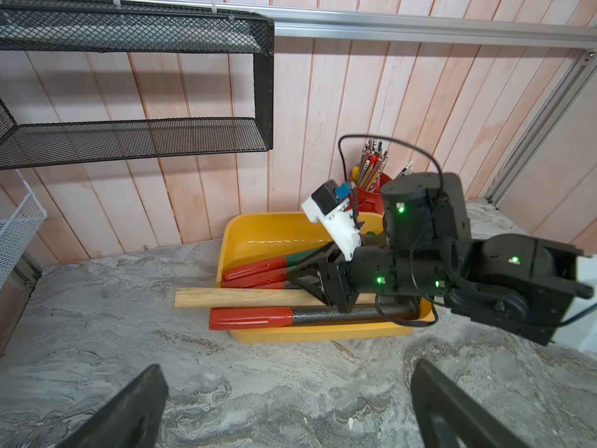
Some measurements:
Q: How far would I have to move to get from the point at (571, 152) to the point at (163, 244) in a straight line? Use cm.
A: ~95.8 centimeters
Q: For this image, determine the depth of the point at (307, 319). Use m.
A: ~0.328 meters
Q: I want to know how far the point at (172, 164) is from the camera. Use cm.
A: ~45.5 centimeters
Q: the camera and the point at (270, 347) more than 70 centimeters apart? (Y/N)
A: N
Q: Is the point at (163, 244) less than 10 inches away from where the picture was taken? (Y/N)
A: N
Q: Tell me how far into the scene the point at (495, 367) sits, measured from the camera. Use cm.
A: ~41.1 centimeters
